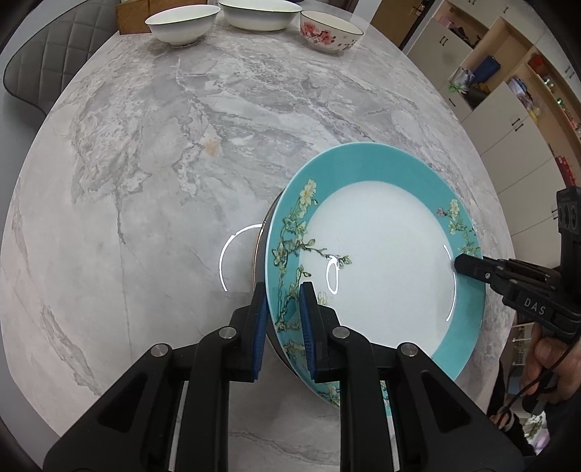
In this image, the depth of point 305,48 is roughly 288 millimeters.
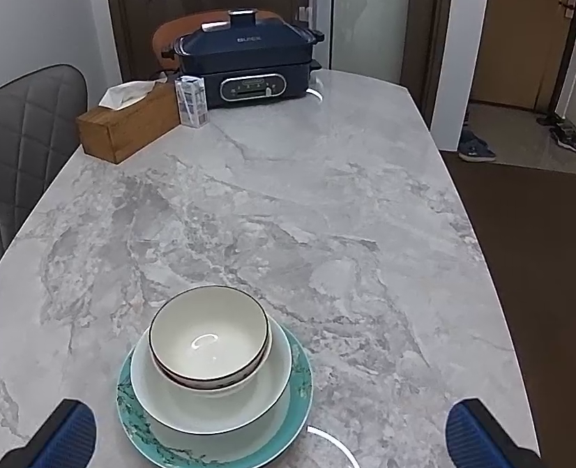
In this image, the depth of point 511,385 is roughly 452 millimeters.
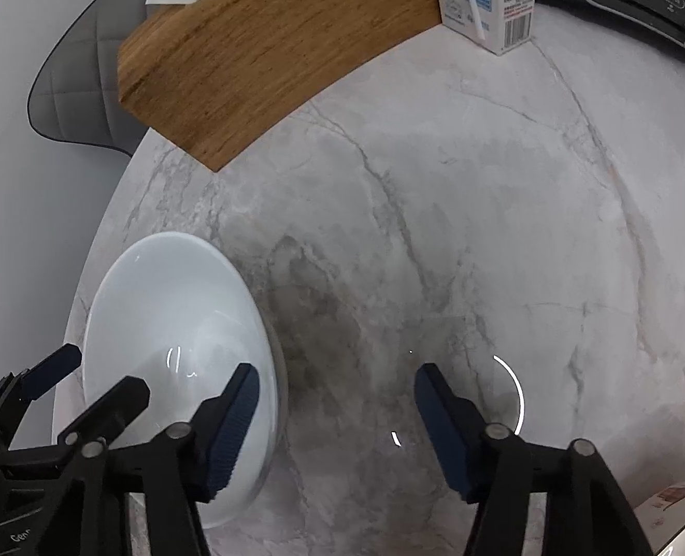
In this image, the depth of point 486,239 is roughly 148 millimeters.
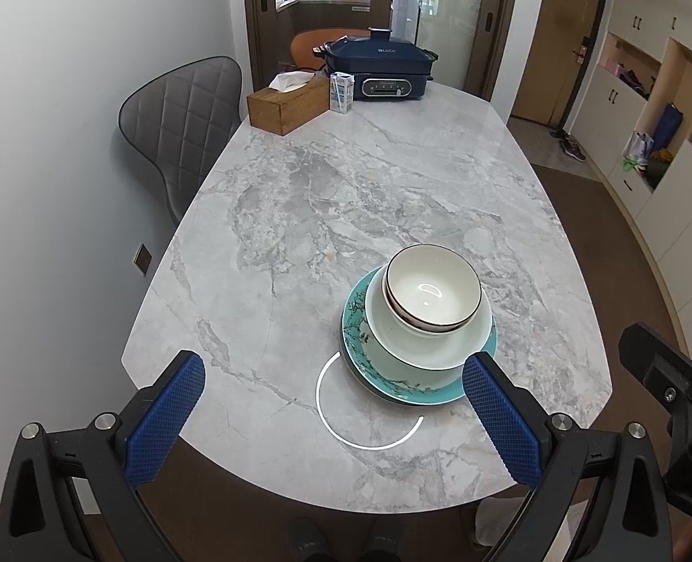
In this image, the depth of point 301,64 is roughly 1044 millimeters.
